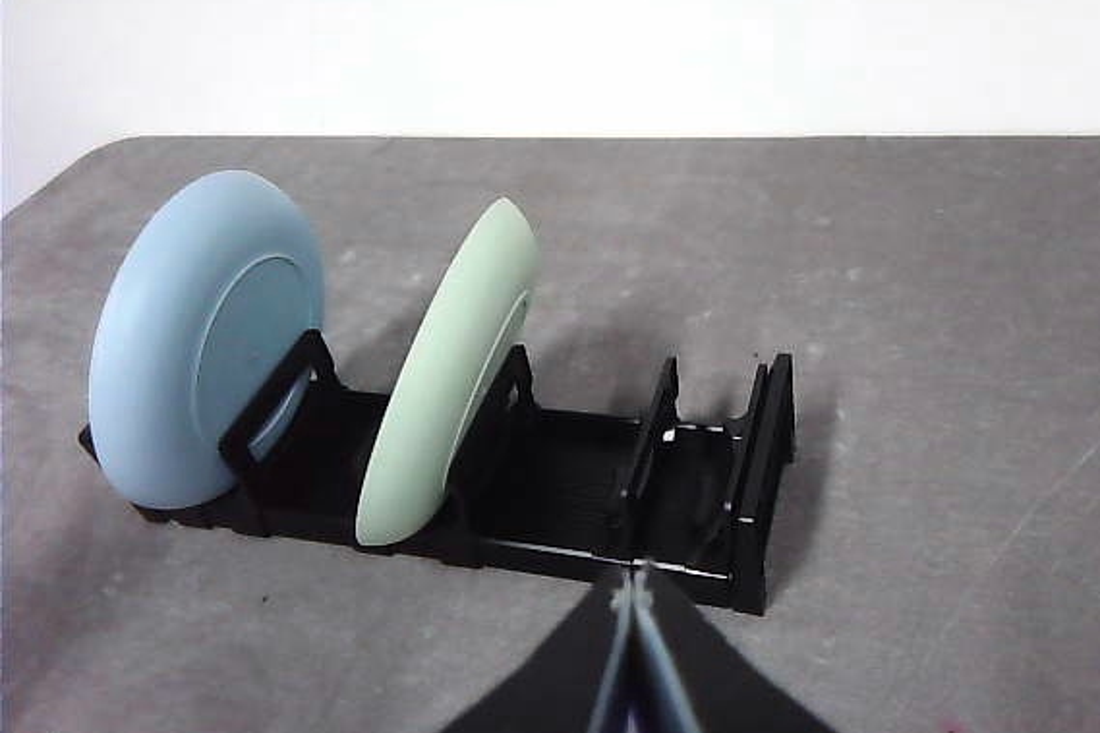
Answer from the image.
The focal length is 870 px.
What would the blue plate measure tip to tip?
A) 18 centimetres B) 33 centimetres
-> A) 18 centimetres
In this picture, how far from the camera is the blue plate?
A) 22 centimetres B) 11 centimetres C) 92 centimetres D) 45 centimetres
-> D) 45 centimetres
